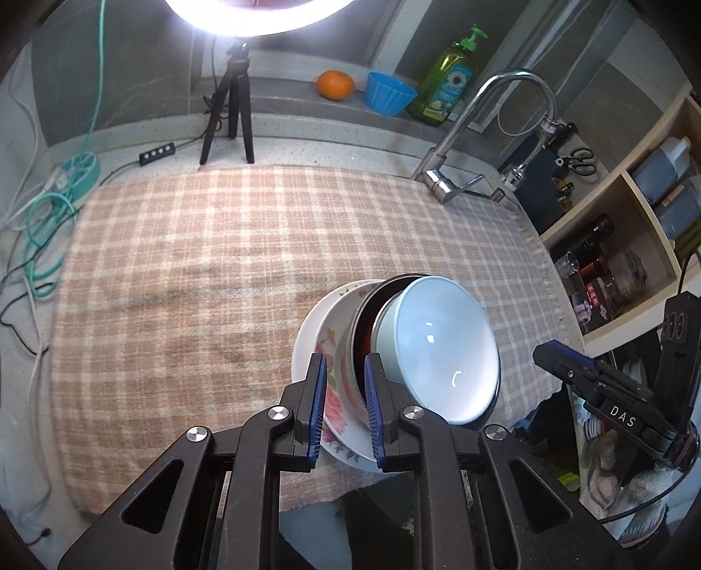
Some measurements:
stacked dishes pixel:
421,351
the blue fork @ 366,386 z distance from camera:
Not in frame
